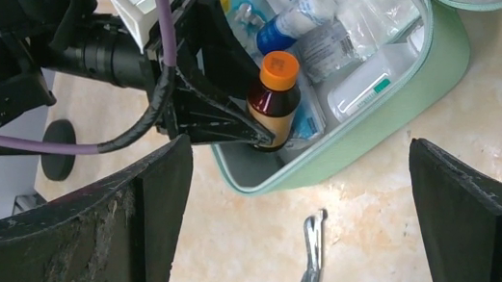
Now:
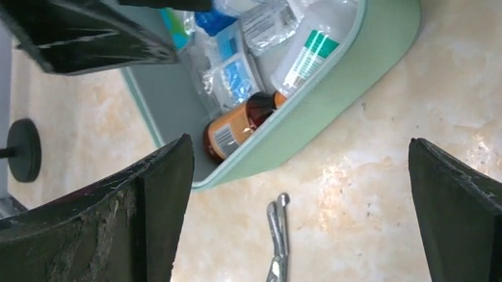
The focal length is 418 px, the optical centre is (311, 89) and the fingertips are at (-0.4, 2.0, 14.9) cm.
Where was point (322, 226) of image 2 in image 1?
[358, 243]
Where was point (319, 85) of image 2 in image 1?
[371, 112]
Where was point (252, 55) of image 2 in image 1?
[312, 83]
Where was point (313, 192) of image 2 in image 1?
[352, 209]
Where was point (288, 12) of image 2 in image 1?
[347, 41]
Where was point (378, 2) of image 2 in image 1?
[440, 41]
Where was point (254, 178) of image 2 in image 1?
[294, 193]
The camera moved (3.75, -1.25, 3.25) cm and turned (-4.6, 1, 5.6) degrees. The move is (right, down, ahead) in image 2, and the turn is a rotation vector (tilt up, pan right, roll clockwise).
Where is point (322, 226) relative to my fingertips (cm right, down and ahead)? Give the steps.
Same point in image 1: (358, 243)
Lens distortion: small
With the camera's turn undone = (358, 243) rotated by (4.6, -1, -5.6) degrees = (362, 201)
Parallax in x = 362 - 322 = 40 px
Pixels from centre = 362 - 311 = 51 px
Depth = (focal length * move right - pixels from centre * move ahead) / parallax = (418 * 3.75 - 51 * 3.25) / 40 = (1567.5 - 165.75) / 40 = 1401.75 / 40 = 35.0 cm
Right of the camera = (x - centre x) * depth / focal length = (322 - 311) * 35.0 / 418 = 0.9 cm
Down from the camera = (y - centre y) * depth / focal length = (226 - 89) * 35.0 / 418 = 11.5 cm
From the fingertips = (right, down, depth) - fingertips = (0.9, 11.5, 35.0) - (-0.4, 2.0, 14.9) = (1.3, 9.5, 20.1) cm
Between the fingers? no
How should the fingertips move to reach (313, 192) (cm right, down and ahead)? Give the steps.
Same point in image 1: (352, 209)
Lens distortion: small
With the camera's turn undone = (352, 209) rotated by (4.6, -1, -5.6) degrees = (354, 169)
Parallax in x = 354 - 313 = 41 px
Pixels from centre = 354 - 311 = 43 px
Depth = (focal length * move right - pixels from centre * move ahead) / parallax = (418 * 3.75 - 43 * 3.25) / 41 = (1567.5 - 139.75) / 41 = 1427.75 / 41 = 34.8 cm
Right of the camera = (x - centre x) * depth / focal length = (313 - 311) * 34.8 / 418 = 0.2 cm
Down from the camera = (y - centre y) * depth / focal length = (192 - 89) * 34.8 / 418 = 8.6 cm
From the fingertips = (right, down, depth) - fingertips = (0.2, 8.6, 34.8) - (-0.4, 2.0, 14.9) = (0.6, 6.6, 19.9) cm
Between the fingers? no
